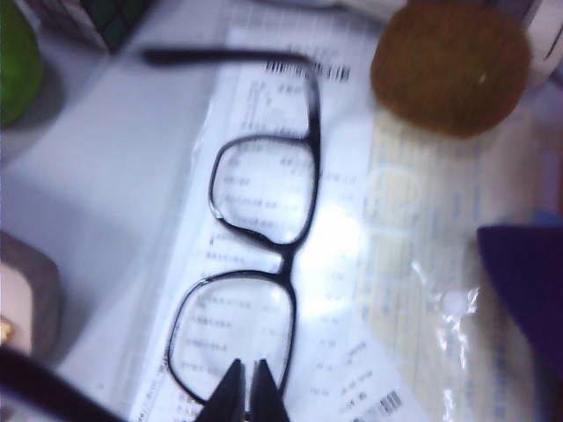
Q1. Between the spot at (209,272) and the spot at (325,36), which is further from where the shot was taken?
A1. the spot at (325,36)

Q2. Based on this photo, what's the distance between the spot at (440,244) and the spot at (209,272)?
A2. about 0.12 m

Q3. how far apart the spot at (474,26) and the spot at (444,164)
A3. about 0.07 m

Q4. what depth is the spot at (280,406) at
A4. about 0.08 m

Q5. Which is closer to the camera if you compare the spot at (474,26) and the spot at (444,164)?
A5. the spot at (474,26)

